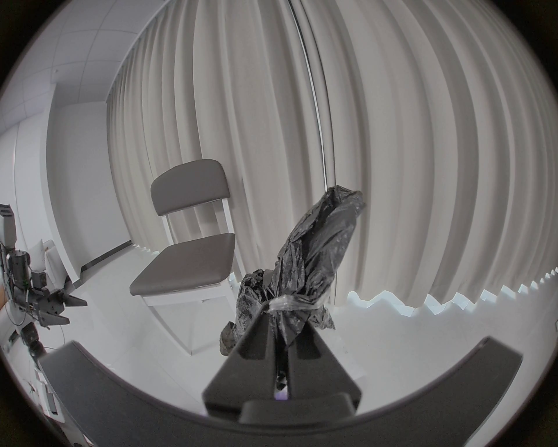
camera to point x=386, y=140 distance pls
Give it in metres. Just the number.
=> 0.406
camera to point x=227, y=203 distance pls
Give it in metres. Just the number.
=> 0.710
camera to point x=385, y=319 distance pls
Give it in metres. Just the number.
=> 0.543
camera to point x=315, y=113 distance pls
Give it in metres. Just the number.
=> 0.438
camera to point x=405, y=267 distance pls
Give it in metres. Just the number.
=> 0.540
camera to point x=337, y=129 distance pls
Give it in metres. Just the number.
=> 0.429
